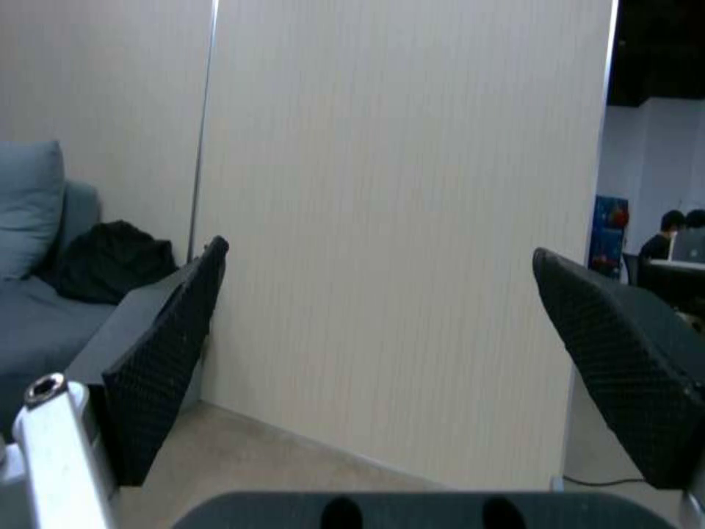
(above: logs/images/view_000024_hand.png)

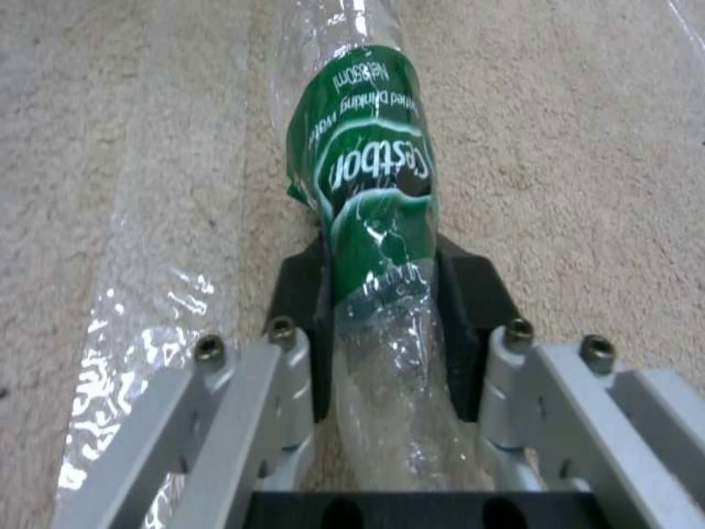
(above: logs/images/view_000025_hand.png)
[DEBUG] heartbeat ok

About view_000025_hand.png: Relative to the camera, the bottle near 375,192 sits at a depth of eleven centimetres.
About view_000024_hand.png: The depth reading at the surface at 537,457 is one hundred six centimetres.
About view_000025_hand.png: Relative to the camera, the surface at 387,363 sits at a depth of ten centimetres.
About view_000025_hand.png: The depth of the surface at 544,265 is twenty centimetres.
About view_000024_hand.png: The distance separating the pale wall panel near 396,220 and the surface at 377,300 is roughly twenty centimetres.
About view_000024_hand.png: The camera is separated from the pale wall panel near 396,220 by one hundred fifteen centimetres.
